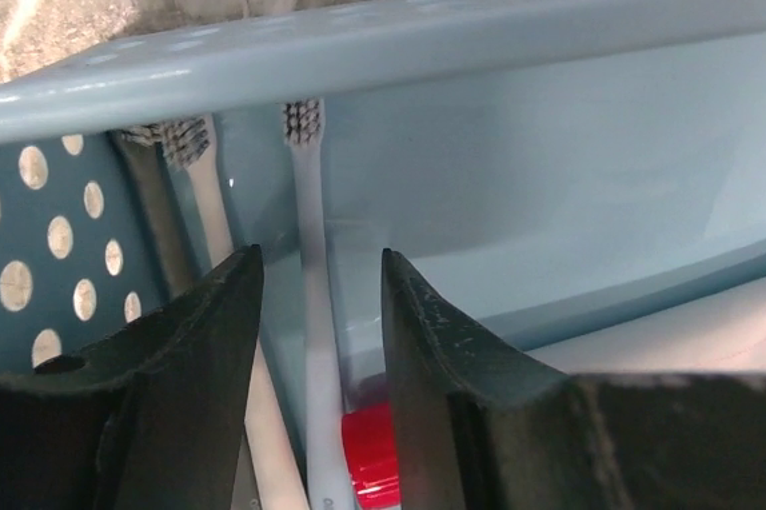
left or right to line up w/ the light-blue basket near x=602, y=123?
Right
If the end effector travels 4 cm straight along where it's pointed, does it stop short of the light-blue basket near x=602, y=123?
No
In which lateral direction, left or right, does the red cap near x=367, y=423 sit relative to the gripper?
Right
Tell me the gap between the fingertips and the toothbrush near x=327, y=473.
6.9 cm
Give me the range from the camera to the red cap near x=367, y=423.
16.3 cm
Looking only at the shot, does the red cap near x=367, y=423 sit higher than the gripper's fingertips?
No
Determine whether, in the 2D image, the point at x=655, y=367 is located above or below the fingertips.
Below
